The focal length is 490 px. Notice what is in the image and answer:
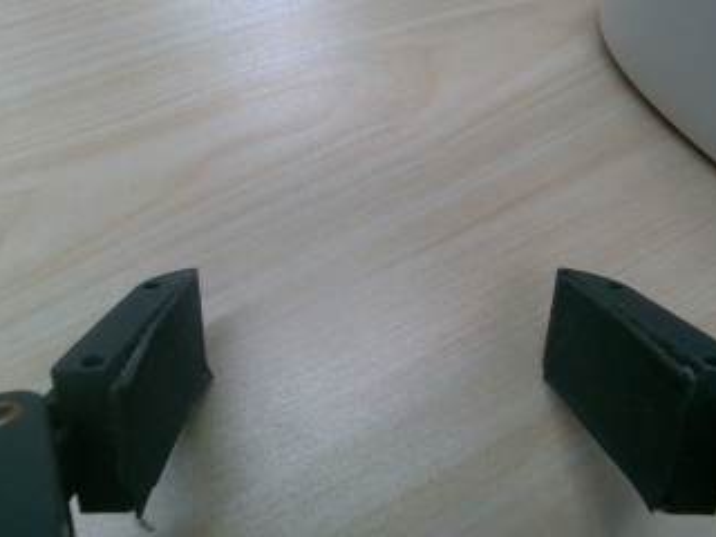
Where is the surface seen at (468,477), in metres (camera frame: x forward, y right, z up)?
(0.114, 0.026, -0.049)

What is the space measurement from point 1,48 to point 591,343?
0.217 metres

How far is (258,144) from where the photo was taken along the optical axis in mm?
159

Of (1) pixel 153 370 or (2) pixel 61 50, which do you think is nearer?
(1) pixel 153 370

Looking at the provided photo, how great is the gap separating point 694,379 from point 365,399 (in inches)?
2.81

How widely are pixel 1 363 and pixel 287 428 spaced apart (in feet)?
0.250

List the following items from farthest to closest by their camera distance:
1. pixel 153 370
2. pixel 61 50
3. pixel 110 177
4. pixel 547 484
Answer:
pixel 61 50 > pixel 110 177 > pixel 547 484 > pixel 153 370

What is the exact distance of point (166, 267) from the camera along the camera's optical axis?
0.135 metres

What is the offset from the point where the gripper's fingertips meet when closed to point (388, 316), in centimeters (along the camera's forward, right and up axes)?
(1.9, 0.6, -0.5)

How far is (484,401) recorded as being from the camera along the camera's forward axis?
0.123 meters

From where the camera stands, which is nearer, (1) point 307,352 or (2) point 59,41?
(1) point 307,352

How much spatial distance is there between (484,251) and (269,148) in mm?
75

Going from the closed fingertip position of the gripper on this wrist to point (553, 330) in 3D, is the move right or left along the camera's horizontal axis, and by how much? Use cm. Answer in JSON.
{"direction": "right", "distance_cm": 3.7}

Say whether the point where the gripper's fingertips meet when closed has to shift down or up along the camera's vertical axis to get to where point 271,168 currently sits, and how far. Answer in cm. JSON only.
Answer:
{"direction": "up", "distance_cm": 3.9}

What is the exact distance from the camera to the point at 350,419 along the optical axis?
0.390 feet

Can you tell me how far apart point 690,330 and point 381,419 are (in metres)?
0.068

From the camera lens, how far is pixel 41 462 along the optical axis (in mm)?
52

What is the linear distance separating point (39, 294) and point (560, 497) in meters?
0.143

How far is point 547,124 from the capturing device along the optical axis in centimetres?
17.1

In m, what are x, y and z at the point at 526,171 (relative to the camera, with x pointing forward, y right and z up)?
(0.160, 0.054, 0.031)

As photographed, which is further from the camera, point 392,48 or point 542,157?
point 392,48

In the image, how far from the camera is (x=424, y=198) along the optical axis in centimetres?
15.2

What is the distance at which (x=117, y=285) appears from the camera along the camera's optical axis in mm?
132

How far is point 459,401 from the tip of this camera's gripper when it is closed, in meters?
0.036

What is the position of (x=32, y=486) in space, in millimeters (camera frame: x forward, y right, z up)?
(49, -35, -23)

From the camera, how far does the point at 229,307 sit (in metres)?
0.131

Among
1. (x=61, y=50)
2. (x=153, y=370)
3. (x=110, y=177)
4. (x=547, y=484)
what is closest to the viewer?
(x=153, y=370)
